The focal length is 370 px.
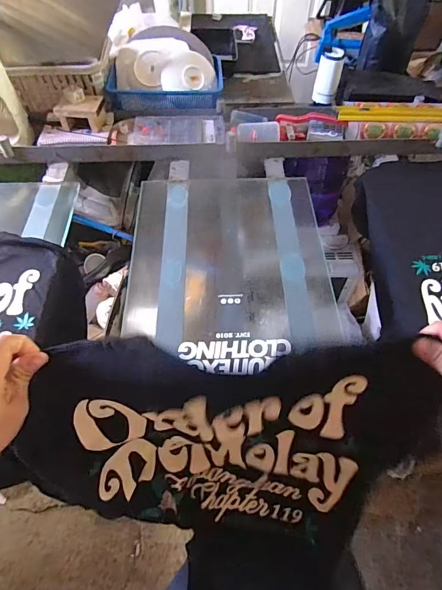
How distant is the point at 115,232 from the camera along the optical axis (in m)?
1.39

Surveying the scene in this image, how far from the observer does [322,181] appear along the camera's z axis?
122.7cm

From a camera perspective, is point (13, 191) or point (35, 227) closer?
point (35, 227)

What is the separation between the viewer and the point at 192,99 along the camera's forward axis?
101.4cm

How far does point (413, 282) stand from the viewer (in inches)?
29.12

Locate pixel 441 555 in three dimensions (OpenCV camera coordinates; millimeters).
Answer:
(728, 852, 1265)

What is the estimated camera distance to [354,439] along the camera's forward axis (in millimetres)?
531

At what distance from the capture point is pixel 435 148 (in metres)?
0.95

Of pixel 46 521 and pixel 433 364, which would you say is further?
pixel 46 521

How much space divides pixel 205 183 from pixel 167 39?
0.44m

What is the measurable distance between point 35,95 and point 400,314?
1061 millimetres

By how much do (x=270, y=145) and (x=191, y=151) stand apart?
210mm

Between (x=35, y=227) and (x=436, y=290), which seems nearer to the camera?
(x=436, y=290)

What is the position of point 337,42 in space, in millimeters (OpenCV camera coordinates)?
(382, -824, 1160)

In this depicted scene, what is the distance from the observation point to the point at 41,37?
2.968 ft

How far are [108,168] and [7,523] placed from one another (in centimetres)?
128.1

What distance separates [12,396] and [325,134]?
959 millimetres

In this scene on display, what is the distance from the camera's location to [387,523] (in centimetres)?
133.8

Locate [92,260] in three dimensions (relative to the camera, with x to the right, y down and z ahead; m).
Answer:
(-0.495, -0.136, 1.464)

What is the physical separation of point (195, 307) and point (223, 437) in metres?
0.73

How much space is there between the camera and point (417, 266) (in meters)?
0.75

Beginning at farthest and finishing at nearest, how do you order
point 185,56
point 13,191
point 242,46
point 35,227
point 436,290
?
1. point 242,46
2. point 13,191
3. point 185,56
4. point 35,227
5. point 436,290

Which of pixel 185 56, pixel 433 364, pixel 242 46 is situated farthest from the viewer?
pixel 242 46
